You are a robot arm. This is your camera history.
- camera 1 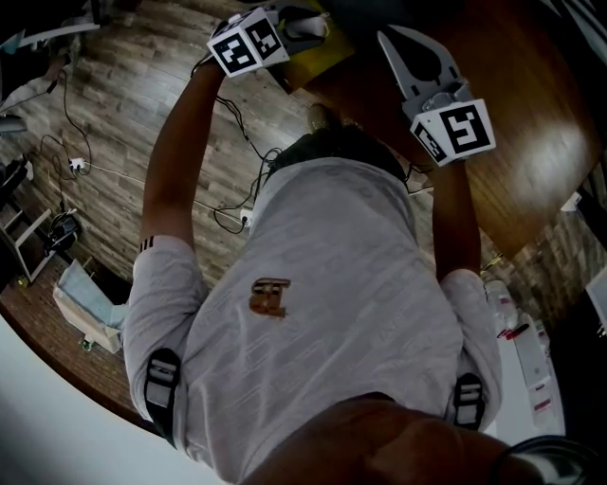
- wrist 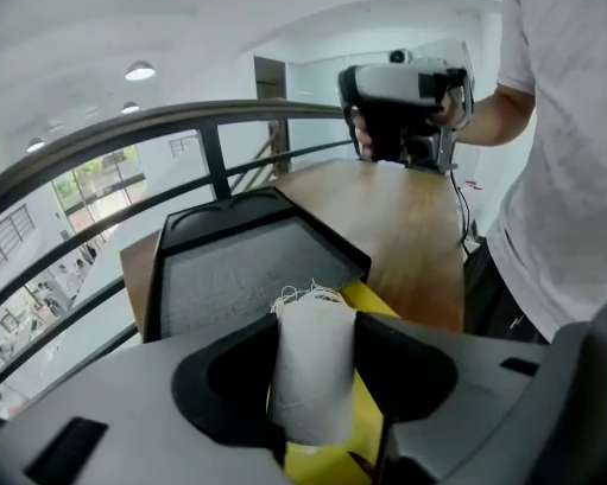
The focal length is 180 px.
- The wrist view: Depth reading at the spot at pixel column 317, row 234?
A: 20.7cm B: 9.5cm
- A
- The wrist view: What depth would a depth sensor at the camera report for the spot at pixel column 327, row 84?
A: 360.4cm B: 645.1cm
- A
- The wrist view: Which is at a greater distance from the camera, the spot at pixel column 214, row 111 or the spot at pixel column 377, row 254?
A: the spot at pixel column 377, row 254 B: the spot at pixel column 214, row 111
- B
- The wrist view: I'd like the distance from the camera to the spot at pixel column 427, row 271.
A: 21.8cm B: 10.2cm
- A
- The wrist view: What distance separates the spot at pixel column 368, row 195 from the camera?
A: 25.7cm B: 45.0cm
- B
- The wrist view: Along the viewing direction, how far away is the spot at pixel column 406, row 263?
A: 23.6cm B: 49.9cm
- A
